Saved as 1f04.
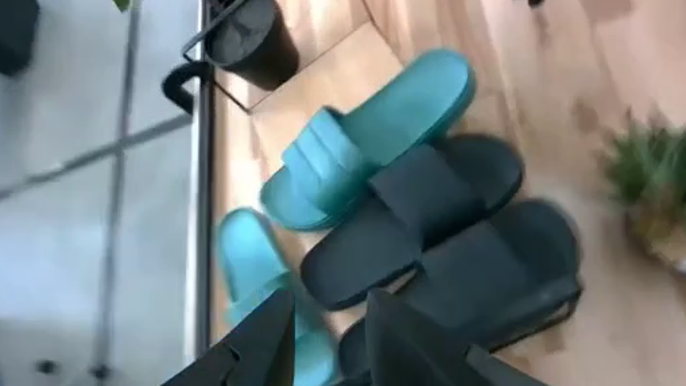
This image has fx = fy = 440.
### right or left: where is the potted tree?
right

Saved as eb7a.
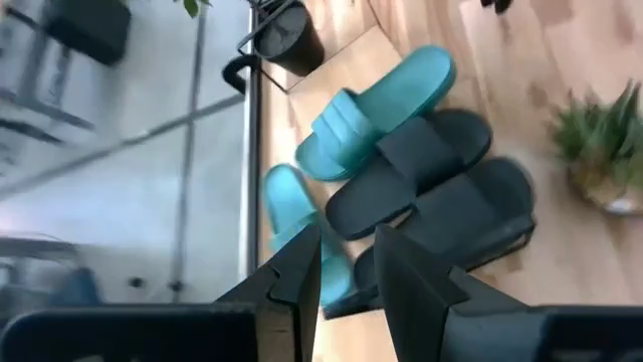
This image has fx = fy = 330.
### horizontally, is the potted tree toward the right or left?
right

